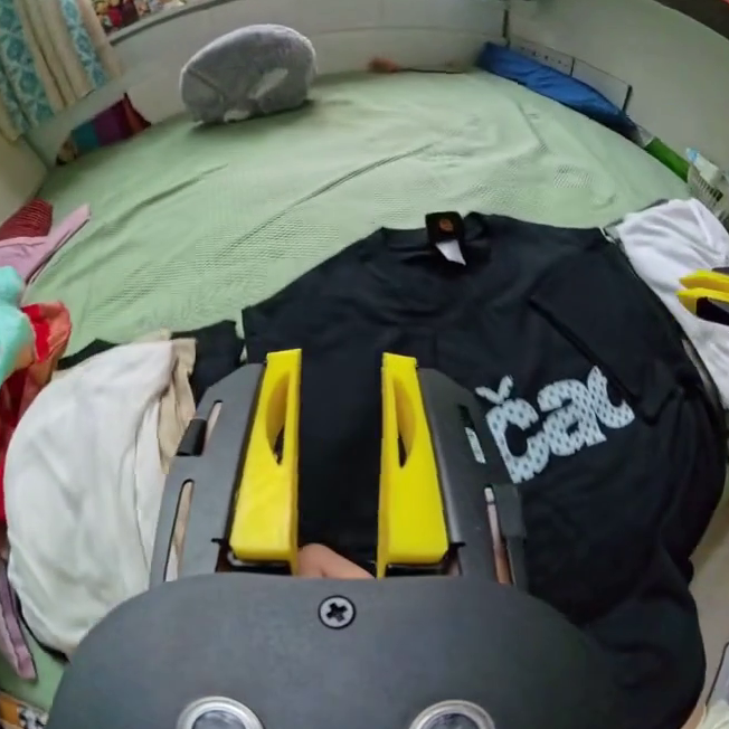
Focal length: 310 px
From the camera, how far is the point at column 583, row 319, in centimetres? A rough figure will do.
Around 35 centimetres.
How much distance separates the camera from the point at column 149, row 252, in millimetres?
464 millimetres from the camera.
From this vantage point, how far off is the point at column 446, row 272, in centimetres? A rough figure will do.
39 centimetres or so.
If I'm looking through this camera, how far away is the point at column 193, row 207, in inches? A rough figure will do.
It's about 20 inches away.
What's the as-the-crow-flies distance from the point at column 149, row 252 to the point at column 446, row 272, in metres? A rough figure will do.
Best guess: 0.51 metres.
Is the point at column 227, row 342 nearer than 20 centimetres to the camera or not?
no
